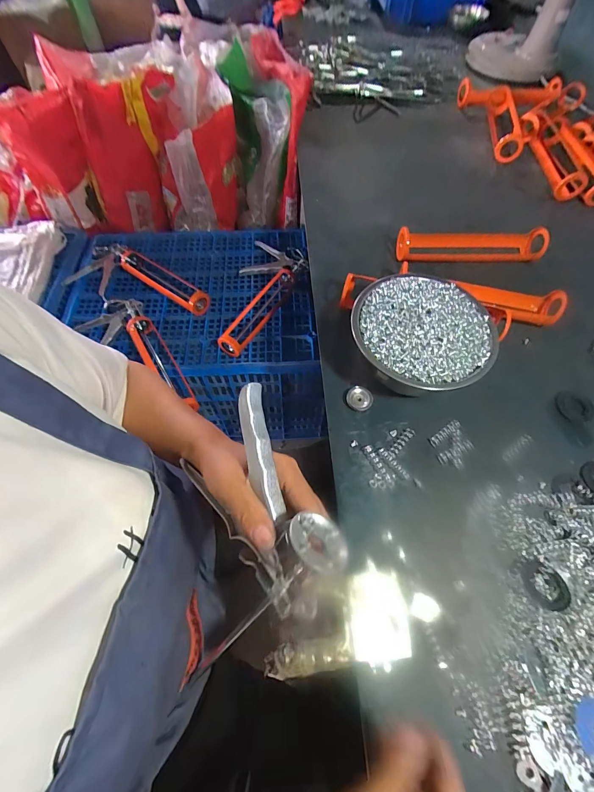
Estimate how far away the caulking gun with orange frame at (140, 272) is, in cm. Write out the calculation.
Edges: (83, 267), (205, 313)
True size: about 30.8 cm
Size in pixels = sqrt((205 - 83)^2 + (313 - 267)^2) = 130 px
Focal length: about 340 px
Distance = focal length * true size / size in pixels = 340 * 30.8 / 130 = 80.6 cm
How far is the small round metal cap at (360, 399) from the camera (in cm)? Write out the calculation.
Edges: (345, 398), (373, 398)
True size: about 3.9 cm
Size in pixels = 373 - 345 = 28 px
Distance = focal length * true size / size in pixels = 340 * 3.9 / 28 = 47.4 cm
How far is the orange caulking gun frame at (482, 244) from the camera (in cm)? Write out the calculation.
Edges: (395, 244), (549, 244)
True size: about 27.2 cm
Size in pixels = 549 - 395 = 154 px
Distance = focal length * true size / size in pixels = 340 * 27.2 / 154 = 60.1 cm
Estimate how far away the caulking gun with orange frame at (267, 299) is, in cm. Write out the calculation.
Edges: (288, 248), (230, 357)
True size: about 28.9 cm
Size in pixels = sqrt((288 - 230)^2 + (357 - 248)^2) = 123 px
Distance = focal length * true size / size in pixels = 340 * 28.9 / 123 = 79.9 cm
